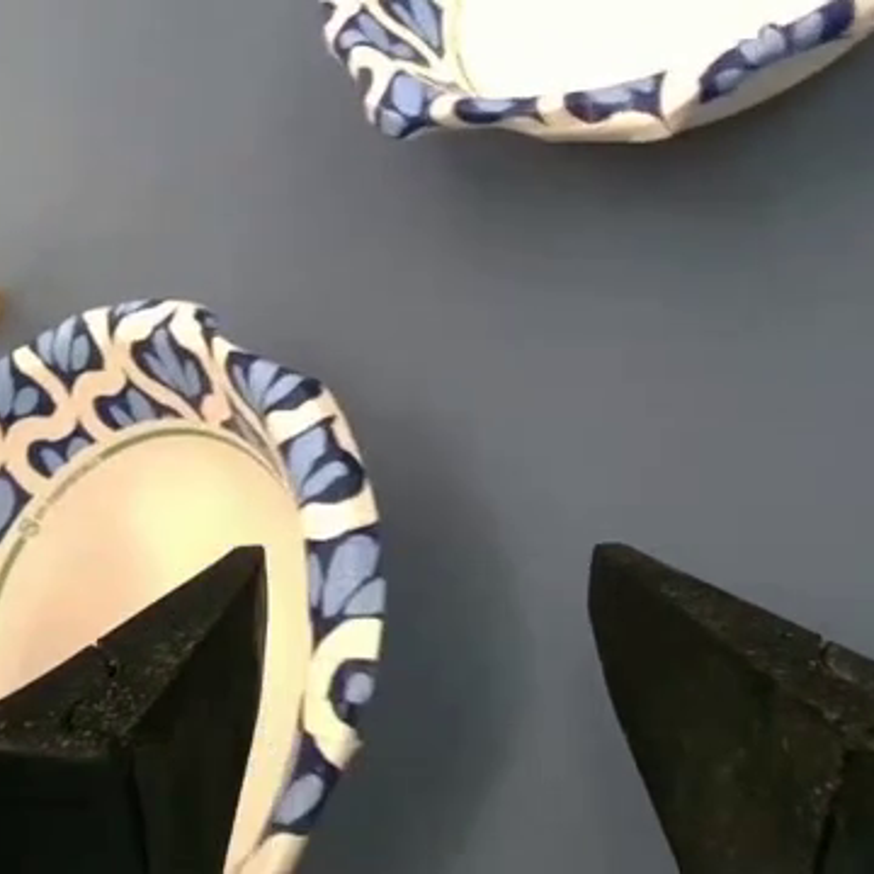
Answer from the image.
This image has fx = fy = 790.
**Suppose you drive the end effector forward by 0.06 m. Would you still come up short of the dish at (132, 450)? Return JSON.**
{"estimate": true}

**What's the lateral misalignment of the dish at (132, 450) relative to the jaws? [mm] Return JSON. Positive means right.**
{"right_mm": -76}

